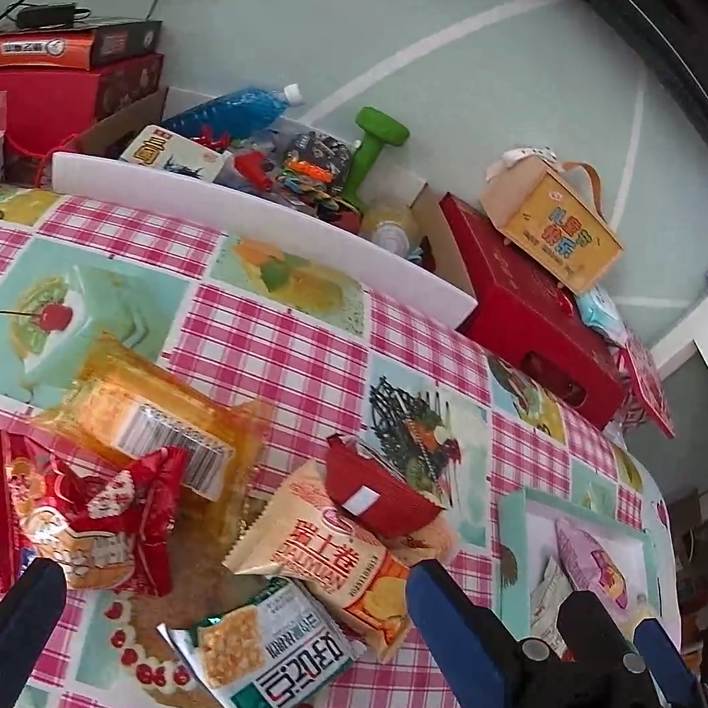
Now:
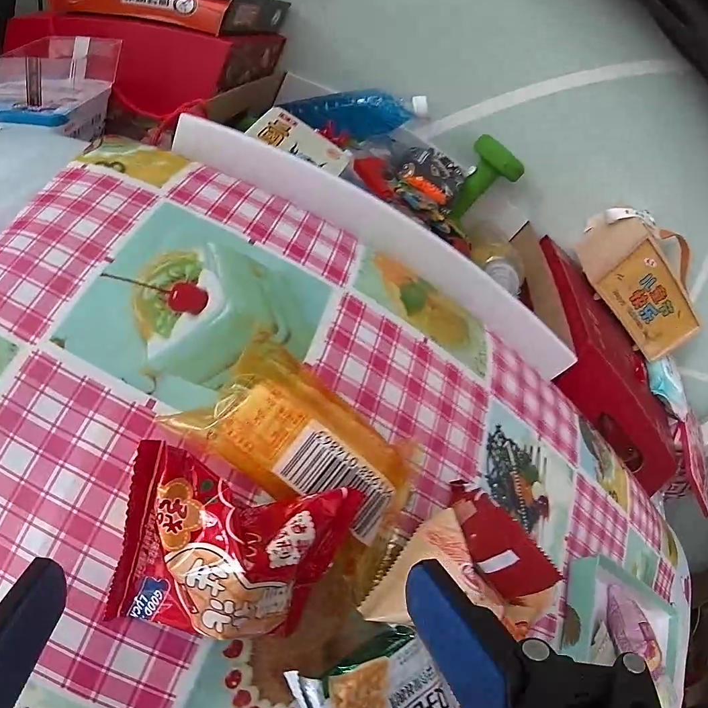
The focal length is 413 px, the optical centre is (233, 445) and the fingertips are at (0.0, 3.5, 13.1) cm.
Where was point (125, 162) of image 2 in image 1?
[4, 209]
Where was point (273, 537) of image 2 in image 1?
[95, 494]
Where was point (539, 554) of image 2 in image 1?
[406, 489]
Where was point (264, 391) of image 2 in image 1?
[97, 381]
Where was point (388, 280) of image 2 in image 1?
[248, 263]
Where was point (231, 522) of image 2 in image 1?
[61, 486]
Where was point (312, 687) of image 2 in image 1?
[180, 638]
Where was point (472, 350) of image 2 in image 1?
[345, 312]
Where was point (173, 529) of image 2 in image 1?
[22, 499]
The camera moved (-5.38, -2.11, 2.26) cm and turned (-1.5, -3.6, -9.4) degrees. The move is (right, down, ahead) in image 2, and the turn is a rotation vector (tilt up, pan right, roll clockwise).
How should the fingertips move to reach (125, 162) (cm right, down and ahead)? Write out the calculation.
Same point in image 1: (4, 209)
Lens distortion: too large to triangulate
Depth by eye ≈ 21.7 cm
Right of the camera ≈ -7.0 cm
Down from the camera ≈ -18.5 cm
From the fingertips = (right, down, depth) − fingertips = (-7.0, -18.5, 21.7) − (0.0, 3.5, 13.1) = (-7.0, -22.0, 8.6) cm
Would closing now pinch that exact spot? no
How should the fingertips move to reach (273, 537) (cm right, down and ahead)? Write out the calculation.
Same point in image 1: (95, 494)
Lens distortion: small
Without the rotation = (95, 494) rotated by (1.5, 3.6, 9.4) degrees = (118, 462)
Parallax in x = 118 − 273 = -155 px
Pixels from centre = 118 − 233 = -115 px
Depth = (focal length × move right − pixels from centre × move ahead) / parallax = (413 × (-5.38) − (-115) × 2.26) / (-155) = (-2221.94 − (-259.9)) / (-155) = -1962.04 / (-155) = 12.7 cm
Right of the camera = (x − centre x) × depth / focal length = (273 − 233) × 12.7 / 413 = 1.2 cm
Down from the camera = (y − centre y) × depth / focal length = (537 − 445) × 12.7 / 413 = 2.8 cm
From the fingertips = (right, down, depth) − fingertips = (1.2, 2.8, 12.7) − (0.0, 3.5, 13.1) = (1.2, -0.7, -0.4) cm
Would closing now pinch that exact spot? yes
